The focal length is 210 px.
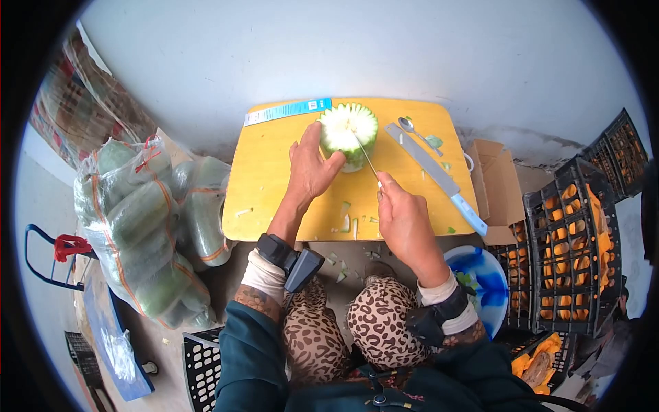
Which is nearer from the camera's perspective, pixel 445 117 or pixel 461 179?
pixel 461 179

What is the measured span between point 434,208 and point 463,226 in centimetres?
8.3

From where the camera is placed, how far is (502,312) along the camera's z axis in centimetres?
49.4

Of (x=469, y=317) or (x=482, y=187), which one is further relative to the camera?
(x=482, y=187)

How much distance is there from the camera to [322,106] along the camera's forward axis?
0.518m

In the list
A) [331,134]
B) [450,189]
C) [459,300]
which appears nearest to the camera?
[459,300]

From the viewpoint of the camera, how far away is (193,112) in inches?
21.67

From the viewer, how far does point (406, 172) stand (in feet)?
1.500

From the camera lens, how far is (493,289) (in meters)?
0.565

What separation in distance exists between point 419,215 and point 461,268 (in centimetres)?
59.1

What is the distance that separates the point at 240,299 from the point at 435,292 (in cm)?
25.7

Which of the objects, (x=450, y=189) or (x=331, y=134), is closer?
(x=331, y=134)

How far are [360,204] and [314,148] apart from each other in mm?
167

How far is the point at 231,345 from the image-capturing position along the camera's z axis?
8.13 inches

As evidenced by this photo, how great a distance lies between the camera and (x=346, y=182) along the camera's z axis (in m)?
0.448

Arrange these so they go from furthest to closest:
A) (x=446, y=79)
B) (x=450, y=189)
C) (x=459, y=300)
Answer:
(x=446, y=79) > (x=450, y=189) > (x=459, y=300)

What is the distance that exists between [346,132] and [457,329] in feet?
1.172

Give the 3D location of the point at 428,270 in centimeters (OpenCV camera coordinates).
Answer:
(11.1, 7.1, 23.2)

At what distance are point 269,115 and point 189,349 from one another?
70.9 cm

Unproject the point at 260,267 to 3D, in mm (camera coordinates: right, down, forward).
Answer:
(-106, 76, 271)

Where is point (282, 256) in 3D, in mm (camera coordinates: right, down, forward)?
(-79, 63, 289)

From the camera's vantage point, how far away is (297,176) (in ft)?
1.016

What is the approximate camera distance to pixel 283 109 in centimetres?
51.9
